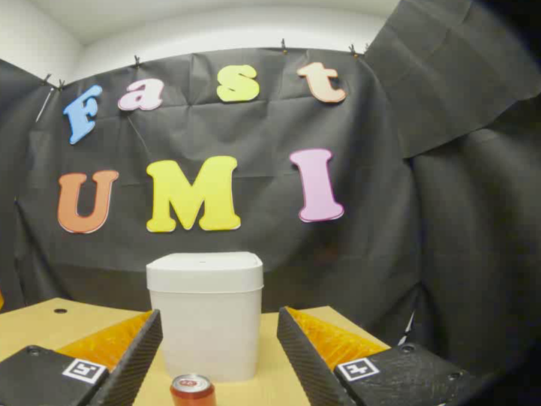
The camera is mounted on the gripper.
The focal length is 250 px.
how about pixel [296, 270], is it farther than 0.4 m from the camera Yep.
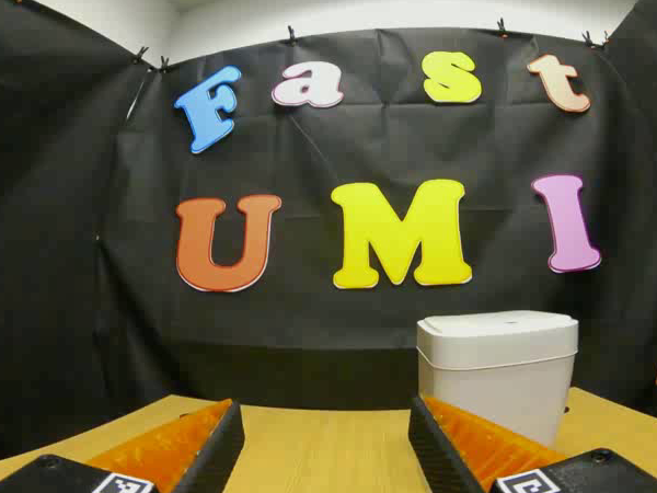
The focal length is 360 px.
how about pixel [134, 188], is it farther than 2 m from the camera Nope.
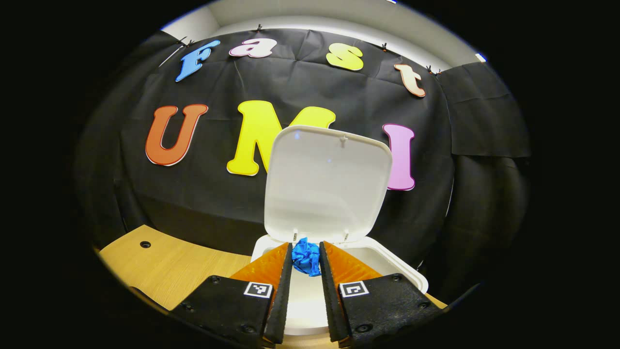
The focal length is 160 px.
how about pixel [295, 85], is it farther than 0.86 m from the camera Nope.
